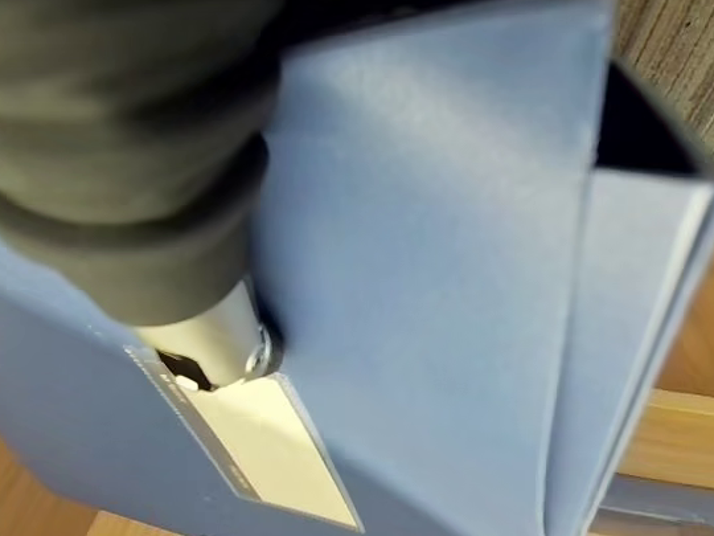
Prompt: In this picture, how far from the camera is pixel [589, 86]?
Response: Approximately 0.044 m.

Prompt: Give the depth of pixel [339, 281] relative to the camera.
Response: Approximately 0.073 m.

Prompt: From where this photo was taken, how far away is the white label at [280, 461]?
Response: Approximately 0.125 m.

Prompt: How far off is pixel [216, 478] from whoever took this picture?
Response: Approximately 0.151 m.

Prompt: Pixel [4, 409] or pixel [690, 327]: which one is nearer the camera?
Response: Pixel [4, 409].

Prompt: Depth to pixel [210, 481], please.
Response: Approximately 0.155 m.

